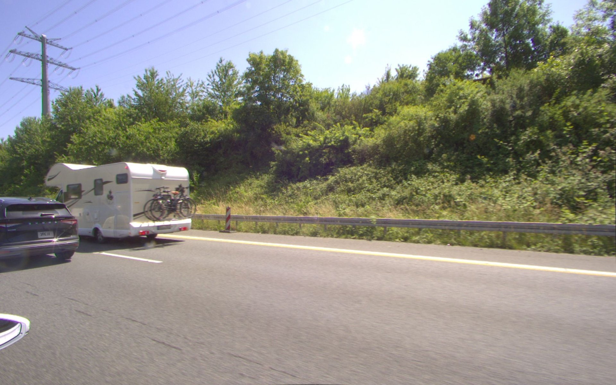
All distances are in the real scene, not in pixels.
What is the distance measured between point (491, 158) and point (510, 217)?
5.46 m

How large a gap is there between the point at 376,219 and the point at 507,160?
717cm

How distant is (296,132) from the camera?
23.6 meters

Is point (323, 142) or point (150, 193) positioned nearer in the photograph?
point (150, 193)

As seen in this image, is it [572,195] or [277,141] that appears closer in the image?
[572,195]

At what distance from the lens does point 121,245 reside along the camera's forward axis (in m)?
10.8

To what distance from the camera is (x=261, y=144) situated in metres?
25.9

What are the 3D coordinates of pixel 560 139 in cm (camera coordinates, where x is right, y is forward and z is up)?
(1113, 1392, 249)

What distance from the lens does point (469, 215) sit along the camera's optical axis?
11426mm

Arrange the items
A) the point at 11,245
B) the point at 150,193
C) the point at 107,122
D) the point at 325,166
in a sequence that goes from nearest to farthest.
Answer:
the point at 11,245 < the point at 150,193 < the point at 325,166 < the point at 107,122

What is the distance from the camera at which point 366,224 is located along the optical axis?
12.7 meters

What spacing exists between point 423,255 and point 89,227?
38.5 ft

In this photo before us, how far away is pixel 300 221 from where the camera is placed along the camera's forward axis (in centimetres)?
1425

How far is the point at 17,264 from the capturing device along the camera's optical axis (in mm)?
7461

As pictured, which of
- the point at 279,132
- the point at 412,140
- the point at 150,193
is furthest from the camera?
the point at 279,132

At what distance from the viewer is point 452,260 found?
7.83m

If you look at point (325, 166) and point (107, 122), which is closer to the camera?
point (325, 166)

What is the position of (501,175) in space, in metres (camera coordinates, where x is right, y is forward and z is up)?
(8.45, 13.79, 0.94)

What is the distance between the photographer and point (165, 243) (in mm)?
11120

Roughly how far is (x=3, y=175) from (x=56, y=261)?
68.9 m

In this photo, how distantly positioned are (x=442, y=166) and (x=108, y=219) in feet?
48.3

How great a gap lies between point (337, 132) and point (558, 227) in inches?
584

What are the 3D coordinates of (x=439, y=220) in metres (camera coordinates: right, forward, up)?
(5.10, 12.30, -0.82)
